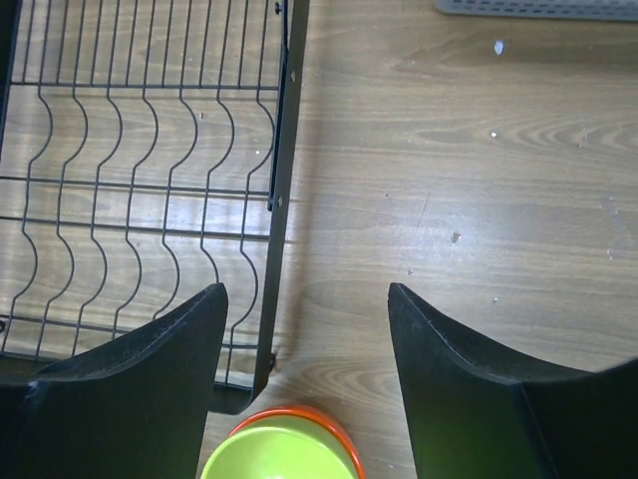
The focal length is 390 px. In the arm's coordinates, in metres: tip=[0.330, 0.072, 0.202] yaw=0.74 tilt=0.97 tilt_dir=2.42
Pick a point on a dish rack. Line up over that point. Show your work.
Dish rack: pixel (150, 110)
Where the gripper would land: (347, 285)
Gap right in the image ≈ -0.184 m
Gap up in the image ≈ 0.166 m
Image right, in the arm's axes = (cos(yaw), sin(yaw)) = (cos(0.74), sin(0.74)) = (0.738, 0.674)
Image up, in the arm's axes = (-sin(yaw), cos(yaw)) = (-0.674, 0.738)
Move = gap right * image right + gap up * image up = -0.184 * (0.738, 0.674) + 0.166 * (-0.674, 0.738) = (-0.248, -0.002) m
New position = tip + move = (0.330, 0.072) + (-0.248, -0.002) = (0.082, 0.070) m
Length of the move = sqrt((-0.248)^2 + (-0.002)^2) = 0.248 m
Lined up before the move (within 0.02 m)? 0.248 >= 0.02, so no
